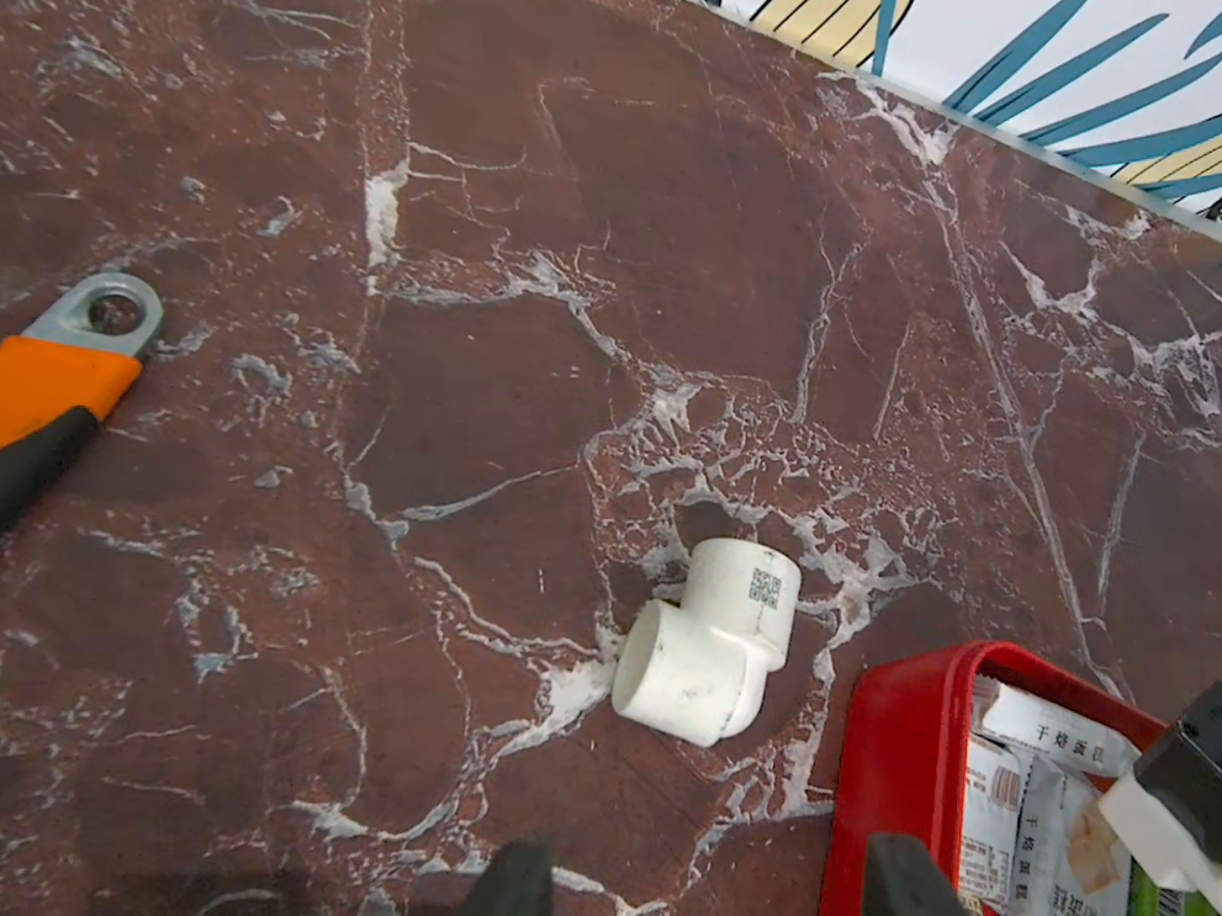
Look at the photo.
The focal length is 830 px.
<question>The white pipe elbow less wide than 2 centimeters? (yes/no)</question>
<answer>No</answer>
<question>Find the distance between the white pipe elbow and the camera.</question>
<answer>Approximately 24.9 centimeters.</answer>
